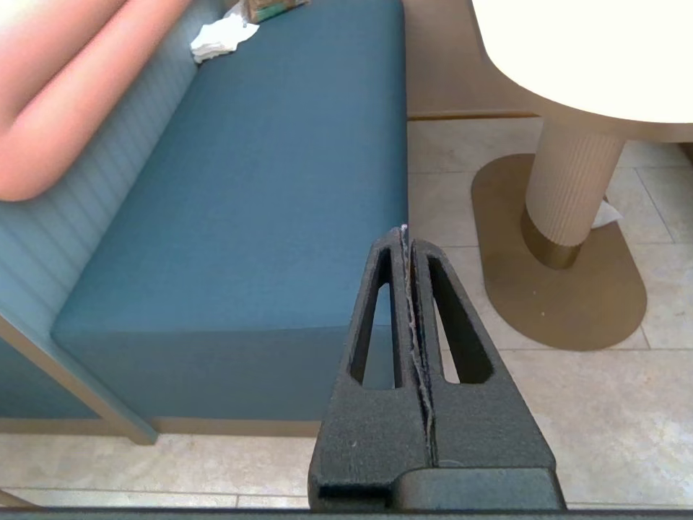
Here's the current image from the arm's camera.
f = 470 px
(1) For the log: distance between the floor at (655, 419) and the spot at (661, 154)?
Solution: I get 88.7 centimetres.
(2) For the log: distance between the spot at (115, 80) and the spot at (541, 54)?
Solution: I get 57.4 centimetres.
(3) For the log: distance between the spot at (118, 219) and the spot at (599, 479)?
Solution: I get 97.0 centimetres.
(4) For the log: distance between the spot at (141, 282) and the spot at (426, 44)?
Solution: I get 117.0 centimetres.
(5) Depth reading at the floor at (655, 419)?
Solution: Roughly 90.6 centimetres.
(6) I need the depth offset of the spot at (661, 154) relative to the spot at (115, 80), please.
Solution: The gap is 72.6 centimetres.
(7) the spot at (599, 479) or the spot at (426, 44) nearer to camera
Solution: The closer one is the spot at (599, 479).
